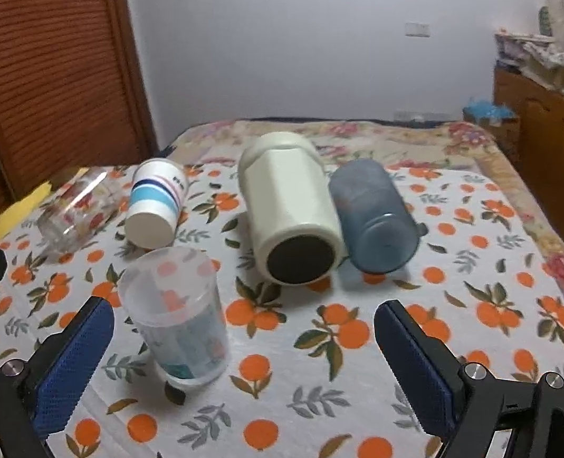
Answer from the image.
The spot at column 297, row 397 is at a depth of 190 mm.
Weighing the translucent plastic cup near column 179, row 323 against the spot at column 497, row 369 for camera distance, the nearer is the translucent plastic cup near column 179, row 323.
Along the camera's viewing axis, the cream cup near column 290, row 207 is 242 mm out.
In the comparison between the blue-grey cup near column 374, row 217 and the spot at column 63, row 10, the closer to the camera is the blue-grey cup near column 374, row 217.
